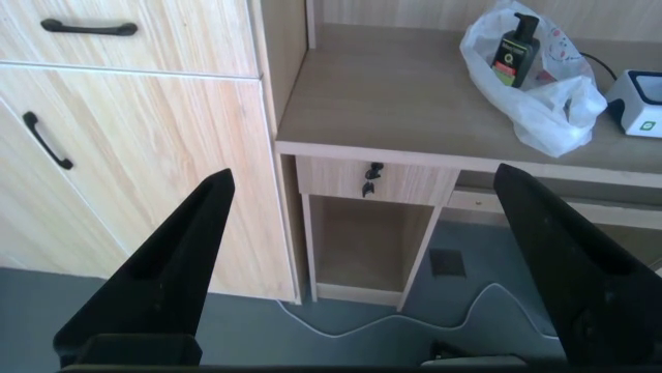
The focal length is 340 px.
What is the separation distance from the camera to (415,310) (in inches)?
41.92

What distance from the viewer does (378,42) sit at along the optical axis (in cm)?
78.2

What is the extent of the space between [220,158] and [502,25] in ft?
1.909

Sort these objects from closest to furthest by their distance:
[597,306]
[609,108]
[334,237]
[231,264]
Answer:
[597,306] < [609,108] < [231,264] < [334,237]

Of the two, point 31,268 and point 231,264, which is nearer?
point 231,264

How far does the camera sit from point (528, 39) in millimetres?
603

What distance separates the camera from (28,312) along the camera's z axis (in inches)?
41.92

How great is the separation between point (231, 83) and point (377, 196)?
1.080 ft

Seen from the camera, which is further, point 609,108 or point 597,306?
point 609,108

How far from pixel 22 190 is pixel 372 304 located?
955 millimetres

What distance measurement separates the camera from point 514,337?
1.016 m

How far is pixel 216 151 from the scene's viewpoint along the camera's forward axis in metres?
0.594

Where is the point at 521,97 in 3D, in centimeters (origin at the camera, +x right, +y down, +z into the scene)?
(31.3, -15.8, 55.6)

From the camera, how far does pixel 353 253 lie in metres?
1.067

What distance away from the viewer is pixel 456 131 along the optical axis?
1.945 feet

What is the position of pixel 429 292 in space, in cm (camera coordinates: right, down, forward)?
(31.7, 31.8, 109.5)

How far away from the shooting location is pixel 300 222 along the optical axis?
83.4 centimetres

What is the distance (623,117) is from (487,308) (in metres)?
0.682

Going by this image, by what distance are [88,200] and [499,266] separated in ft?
3.934

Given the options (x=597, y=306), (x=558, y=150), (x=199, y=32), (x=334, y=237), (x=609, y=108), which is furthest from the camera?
(x=334, y=237)

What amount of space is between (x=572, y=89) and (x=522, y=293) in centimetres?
80.0

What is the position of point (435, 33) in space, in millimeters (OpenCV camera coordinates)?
(252, -386, 814)

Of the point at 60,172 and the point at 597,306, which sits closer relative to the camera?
the point at 597,306
